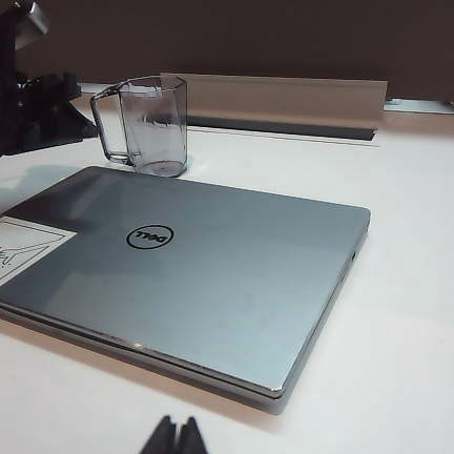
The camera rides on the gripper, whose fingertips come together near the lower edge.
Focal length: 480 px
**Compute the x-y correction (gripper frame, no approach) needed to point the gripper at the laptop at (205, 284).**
1.0 cm to the left; 12.1 cm down

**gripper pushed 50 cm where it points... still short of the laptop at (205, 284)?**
no

